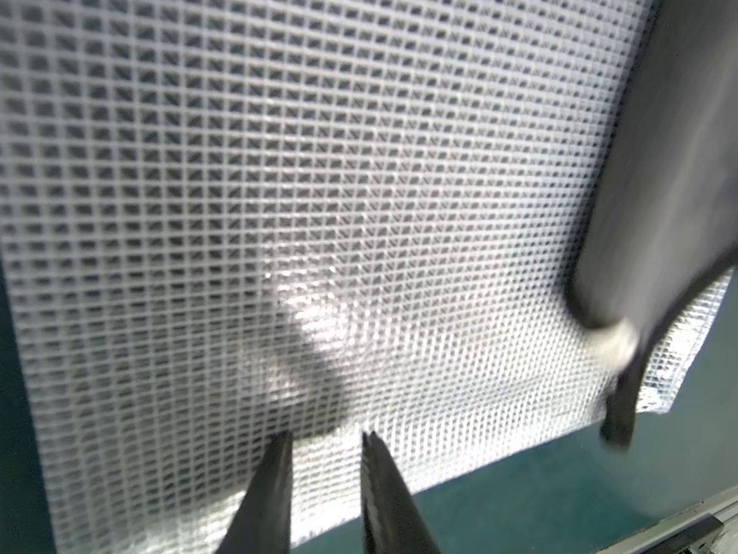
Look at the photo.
Estimate depth: the spot at pixel <194, 506>.
[1] 16.7 cm [2] 31.7 cm [3] 60.5 cm [4] 8.7 cm
[4] 8.7 cm
Which is farther out, the spot at pixel <620, 80> or the spot at pixel <318, 65>?
[1] the spot at pixel <620, 80> [2] the spot at pixel <318, 65>
[1] the spot at pixel <620, 80>
I want the depth gap: how far behind the spot at pixel <413, 103> is the spot at pixel <470, 492>?
[1] 13.7 cm [2] 23.7 cm [3] 7.9 cm
[3] 7.9 cm
The spot at pixel <470, 492> from the spot at pixel <620, 80>, distance?
[1] 59.0 cm [2] 28.6 cm [3] 6.7 cm [4] 13.9 cm
[4] 13.9 cm
How far from the camera would you say the spot at pixel <355, 1> is?
[1] 6.2 cm [2] 3.2 cm
[1] 6.2 cm
Give me the range from the camera to the spot at pixel <237, 345>.
[1] 8.0 cm [2] 16.4 cm [3] 3.9 cm [4] 33.7 cm
[1] 8.0 cm
